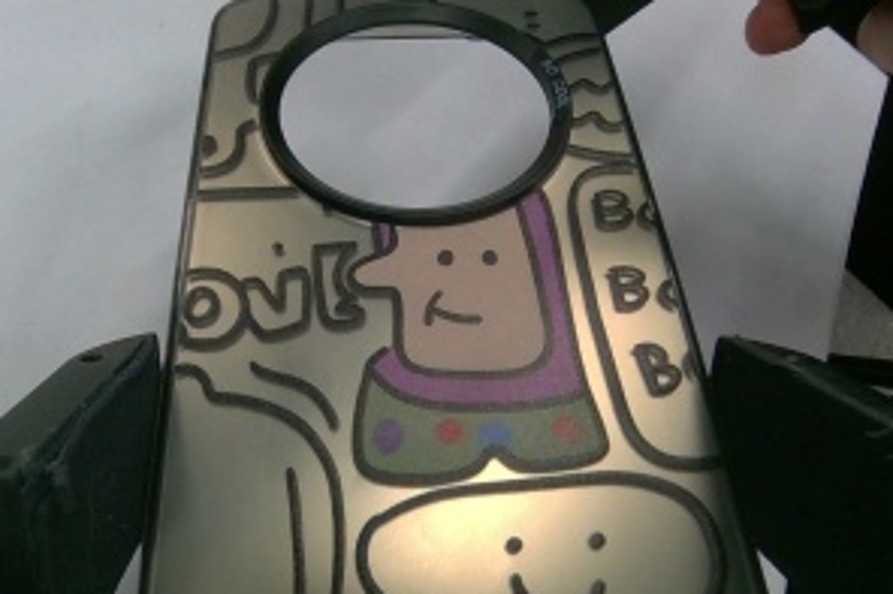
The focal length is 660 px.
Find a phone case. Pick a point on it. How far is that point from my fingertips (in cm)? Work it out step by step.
Where the fingertips would meet: at (423, 373), depth ≈ 11.2 cm
Phone case: at (448, 550), depth ≈ 7.9 cm
Ahead = object depth − fingertip depth = 7.9 − 11.2 = -3.3 cm
Right of the fingertips ≈ 0.0 cm
Down from the fingertips ≈ 2.1 cm
Straight-line distance = √(ahead² + right² + down²) = √((-3.3)² + 0.0² + 2.1²) = 3.9 cm
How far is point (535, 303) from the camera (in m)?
0.093
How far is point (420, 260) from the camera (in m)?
0.096
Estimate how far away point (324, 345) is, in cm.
9.0
